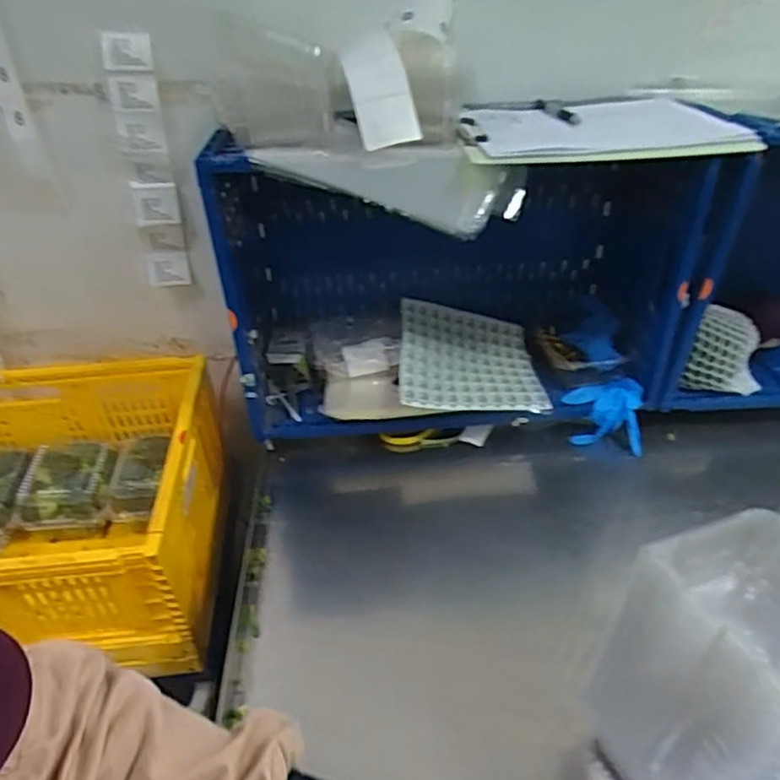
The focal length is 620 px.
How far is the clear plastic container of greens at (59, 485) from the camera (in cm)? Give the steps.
Edges: (19, 486), (108, 485)
True size ≈ 14.5 cm
Apparent size = sqrt((108 - 19)^2 + (486 - 485)^2) = 89 px
Distance from the camera = focal length * true size / apparent size = 620 * 14.5 / 89 = 101.0 cm
